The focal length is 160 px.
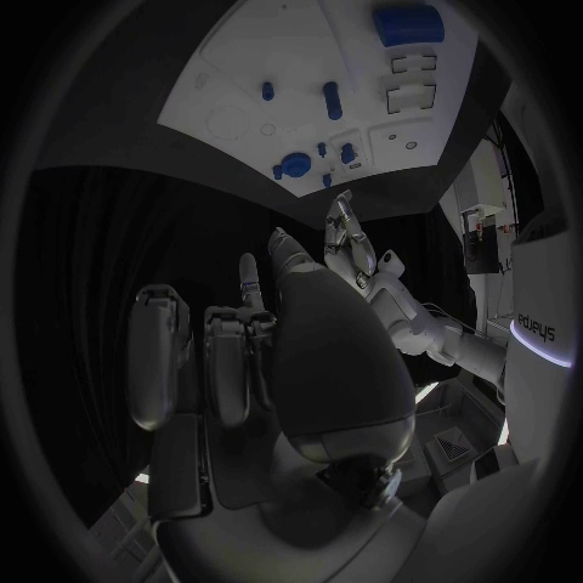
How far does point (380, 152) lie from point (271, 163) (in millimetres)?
222

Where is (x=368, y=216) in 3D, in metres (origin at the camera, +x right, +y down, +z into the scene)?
(0.368, -0.269, 0.660)

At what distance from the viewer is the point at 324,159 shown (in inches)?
11.41

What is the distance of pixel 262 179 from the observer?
35.5 cm

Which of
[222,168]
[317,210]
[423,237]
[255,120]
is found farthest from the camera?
[423,237]

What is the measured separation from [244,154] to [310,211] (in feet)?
1.284

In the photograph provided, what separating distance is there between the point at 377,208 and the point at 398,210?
120mm

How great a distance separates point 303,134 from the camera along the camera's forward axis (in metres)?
0.222

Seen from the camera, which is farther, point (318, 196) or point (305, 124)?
point (318, 196)

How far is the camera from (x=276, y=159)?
283 millimetres

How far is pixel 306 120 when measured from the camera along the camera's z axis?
0.188 meters

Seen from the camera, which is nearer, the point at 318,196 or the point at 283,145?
the point at 283,145

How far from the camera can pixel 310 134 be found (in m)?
0.222

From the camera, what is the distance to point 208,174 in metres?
0.294

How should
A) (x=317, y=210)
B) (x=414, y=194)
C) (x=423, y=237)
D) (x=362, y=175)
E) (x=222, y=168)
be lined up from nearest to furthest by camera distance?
(x=222, y=168) < (x=362, y=175) < (x=414, y=194) < (x=317, y=210) < (x=423, y=237)

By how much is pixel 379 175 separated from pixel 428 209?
1.312 ft

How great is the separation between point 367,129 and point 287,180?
215 mm

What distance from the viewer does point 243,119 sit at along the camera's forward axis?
17.9 centimetres

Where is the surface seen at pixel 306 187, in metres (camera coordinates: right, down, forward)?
(0.052, -0.225, 0.410)

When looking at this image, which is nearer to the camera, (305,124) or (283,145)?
(305,124)

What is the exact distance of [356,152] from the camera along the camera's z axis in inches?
9.93

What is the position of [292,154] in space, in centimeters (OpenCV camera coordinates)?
(0.8, -20.8, 27.0)

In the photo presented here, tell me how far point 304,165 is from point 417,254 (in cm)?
117.7
